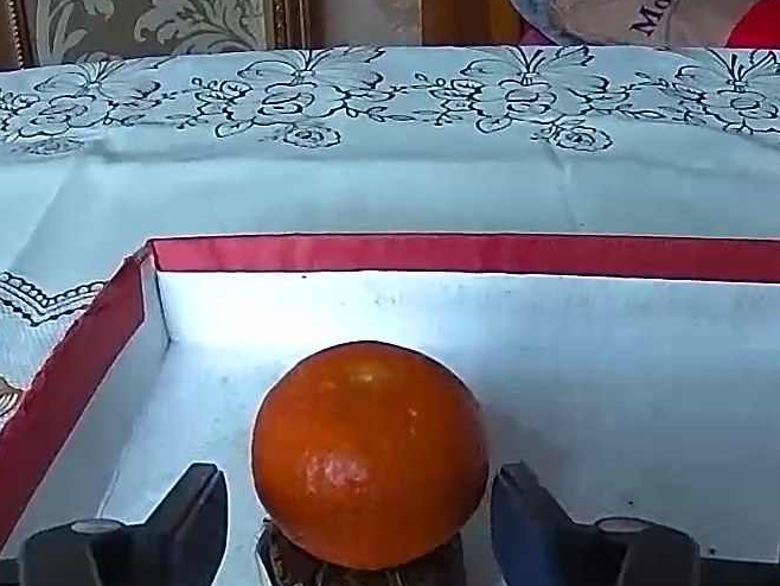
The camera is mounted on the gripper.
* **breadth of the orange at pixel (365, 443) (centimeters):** 4.2
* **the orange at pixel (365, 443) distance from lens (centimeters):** 14.8
